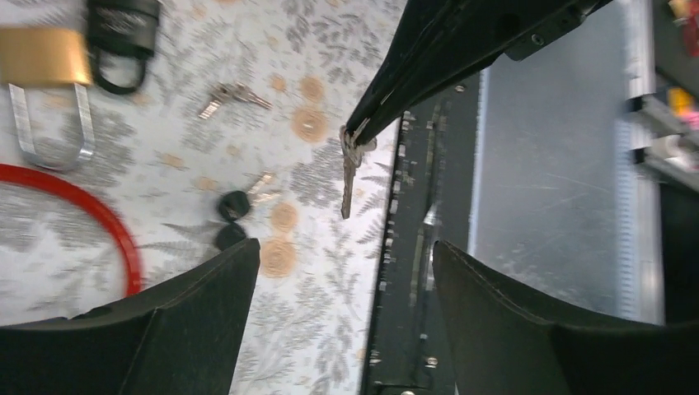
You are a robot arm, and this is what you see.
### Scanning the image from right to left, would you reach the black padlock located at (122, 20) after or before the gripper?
After

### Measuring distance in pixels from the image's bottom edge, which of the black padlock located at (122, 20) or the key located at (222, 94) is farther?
The black padlock

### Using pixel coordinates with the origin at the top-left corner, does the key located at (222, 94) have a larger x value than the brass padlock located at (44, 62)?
Yes

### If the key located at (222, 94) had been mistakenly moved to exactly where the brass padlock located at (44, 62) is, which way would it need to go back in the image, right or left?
Right

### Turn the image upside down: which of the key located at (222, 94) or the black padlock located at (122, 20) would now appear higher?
The key

